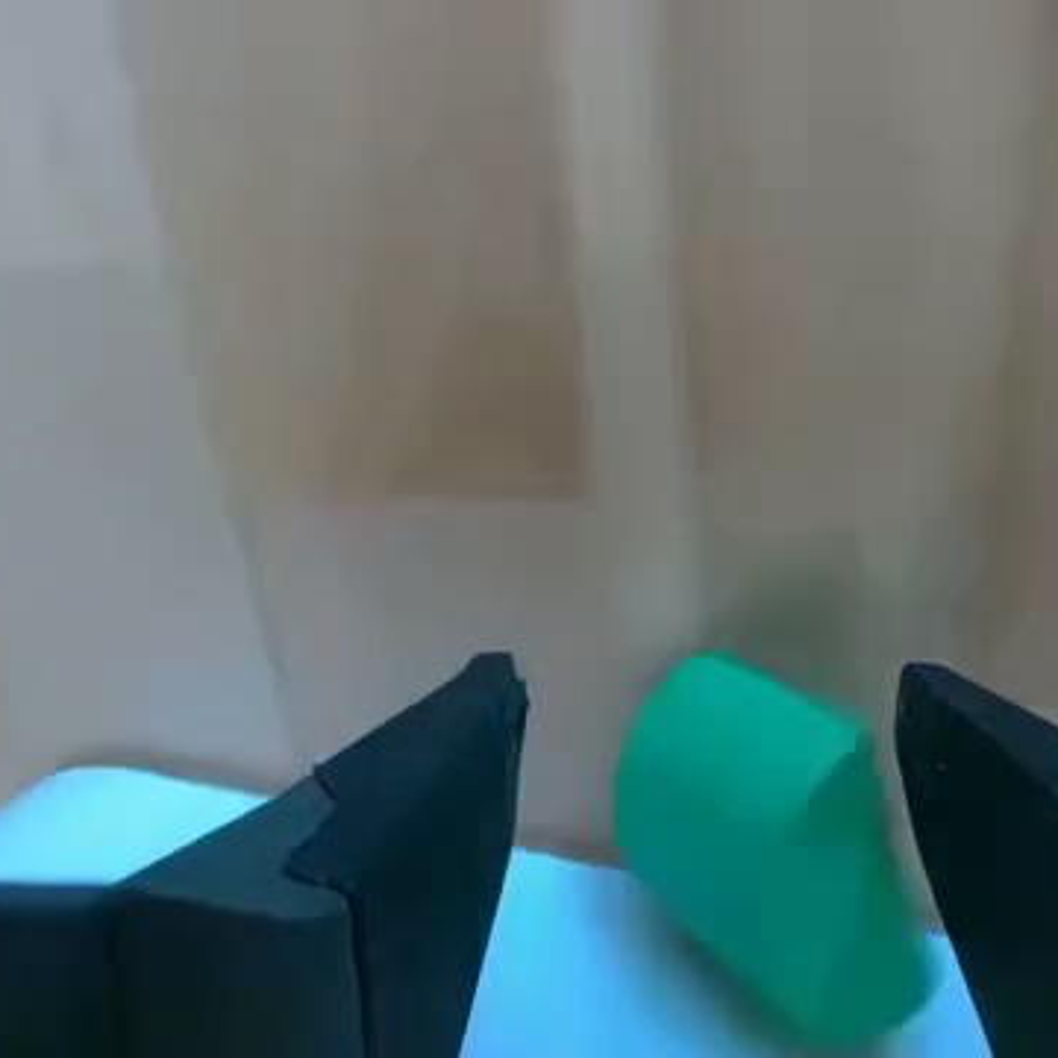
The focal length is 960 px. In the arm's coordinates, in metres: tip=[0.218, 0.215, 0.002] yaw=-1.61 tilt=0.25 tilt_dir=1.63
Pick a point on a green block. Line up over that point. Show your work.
Green block: pixel (753, 839)
Where the gripper would land: (722, 688)
Error right in the image ≈ 0.007 m
Error up in the image ≈ -0.013 m
Image right, in the arm's axes = (cos(yaw), sin(yaw)) = (cos(-1.61), sin(-1.61)) = (-0.039, -0.999)
Image up, in the arm's axes = (-sin(yaw), cos(yaw)) = (0.999, -0.039)
Move = error right × image right + error up × image up = 0.007 × (-0.039, -0.999) + (-0.013) × (0.999, -0.039) = (-0.013, -0.006) m
Target = tip + move = (0.218, 0.215) + (-0.013, -0.006) = (0.205, 0.209) m
Length of the move = √((-0.013)² + (-0.006)²) = 0.014 m
Lined up to begin with (within 0.02 m)? 0.014 < 0.02, so yes
